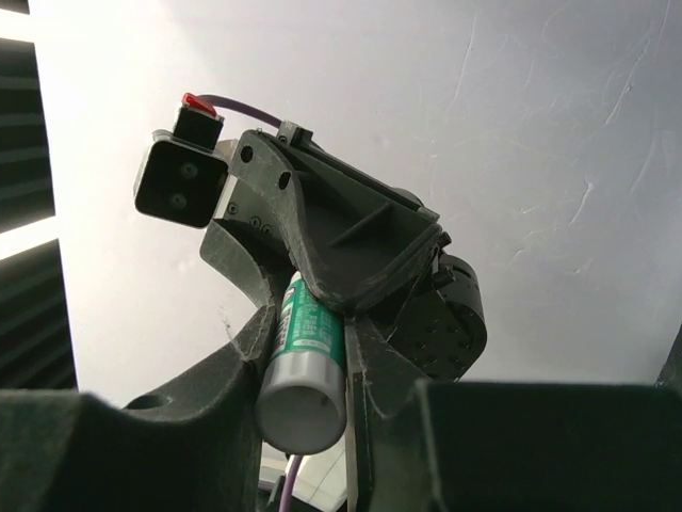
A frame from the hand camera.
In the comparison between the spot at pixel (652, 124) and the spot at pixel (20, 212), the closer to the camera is the spot at pixel (652, 124).
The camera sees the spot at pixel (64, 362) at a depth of 258 cm.
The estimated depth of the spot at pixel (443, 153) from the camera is 62 cm.
